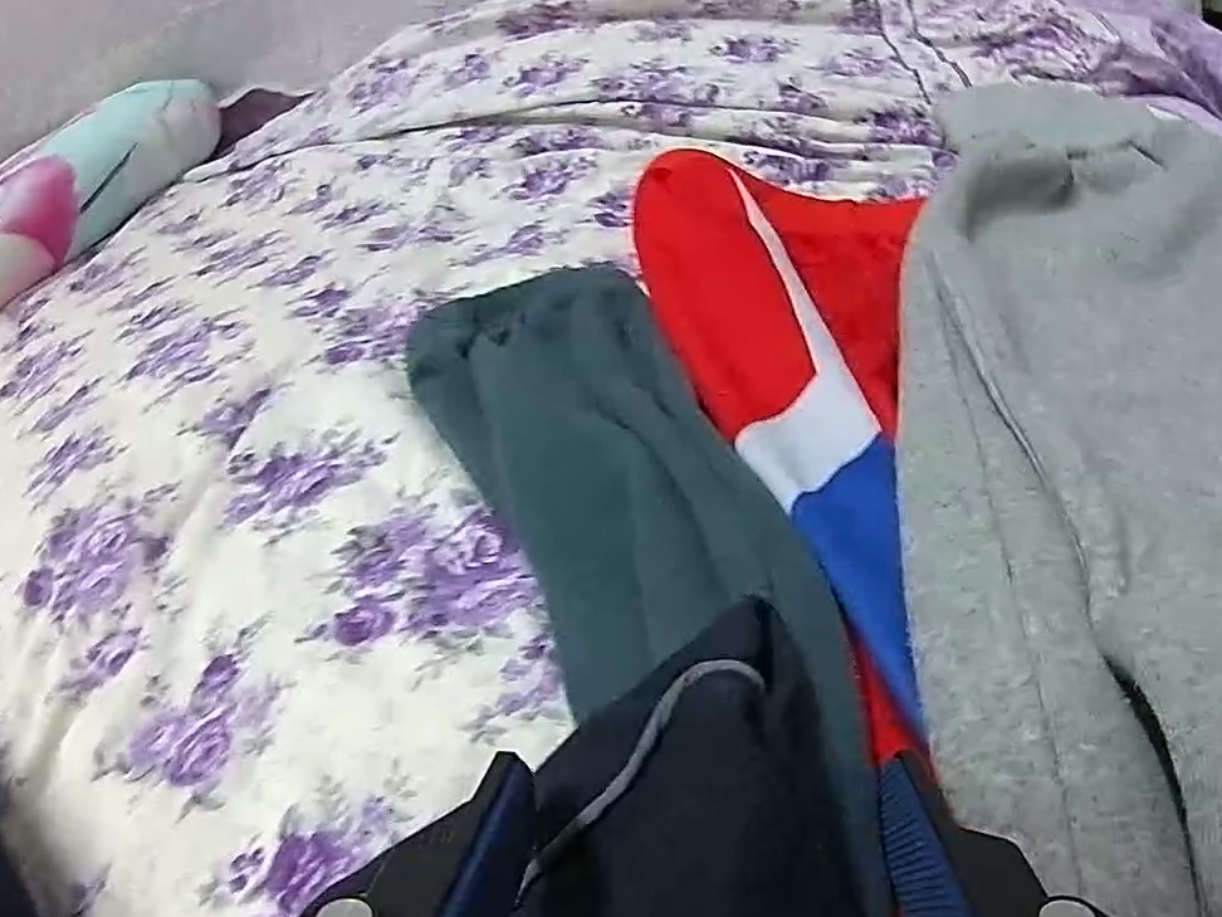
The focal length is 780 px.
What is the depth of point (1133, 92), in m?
0.416
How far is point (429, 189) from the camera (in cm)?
45.4
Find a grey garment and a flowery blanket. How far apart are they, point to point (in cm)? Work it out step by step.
Grey garment: pixel (550, 384), depth ~ 22.5 cm
Flowery blanket: pixel (255, 633), depth ~ 18.6 cm
Difference in the image plane ~ 10.6 cm
Depth difference = 22.5 - 18.6 = 3.9 cm
Total distance = sqrt(difference in the image plane**2 + depth difference**2) = sqrt(10.6**2 + 3.9**2) = 11.3 cm
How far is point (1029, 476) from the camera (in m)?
0.162
